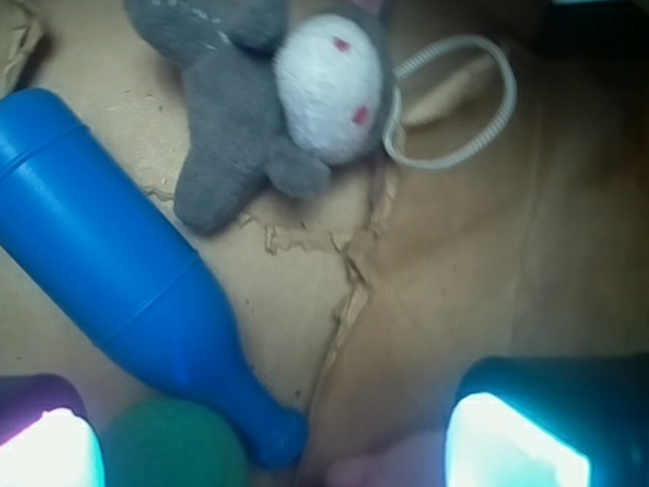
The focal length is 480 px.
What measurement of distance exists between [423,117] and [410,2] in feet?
0.117

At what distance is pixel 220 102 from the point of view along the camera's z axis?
0.389ft

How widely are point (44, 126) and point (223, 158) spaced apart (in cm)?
4.3

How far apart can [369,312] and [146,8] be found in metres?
0.103

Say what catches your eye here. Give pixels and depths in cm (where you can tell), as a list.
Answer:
- blue bottle [105,260]: 10.2 cm
- grey plush animal [251,99]: 11.9 cm
- green ball [169,484]

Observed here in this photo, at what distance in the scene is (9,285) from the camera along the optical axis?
126mm

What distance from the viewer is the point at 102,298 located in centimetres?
10.2

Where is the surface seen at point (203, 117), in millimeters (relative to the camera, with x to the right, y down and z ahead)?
(-30, -32, 119)

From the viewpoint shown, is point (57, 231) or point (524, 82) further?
point (524, 82)

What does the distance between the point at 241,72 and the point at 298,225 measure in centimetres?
4.5

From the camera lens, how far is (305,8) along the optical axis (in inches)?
5.50

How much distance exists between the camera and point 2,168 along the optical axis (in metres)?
0.096

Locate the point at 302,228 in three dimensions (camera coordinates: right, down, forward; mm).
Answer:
(-6, -4, 140)

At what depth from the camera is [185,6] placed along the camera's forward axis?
0.375ft

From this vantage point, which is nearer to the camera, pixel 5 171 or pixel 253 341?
pixel 5 171

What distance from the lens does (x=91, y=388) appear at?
128 mm

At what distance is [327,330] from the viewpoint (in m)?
0.141
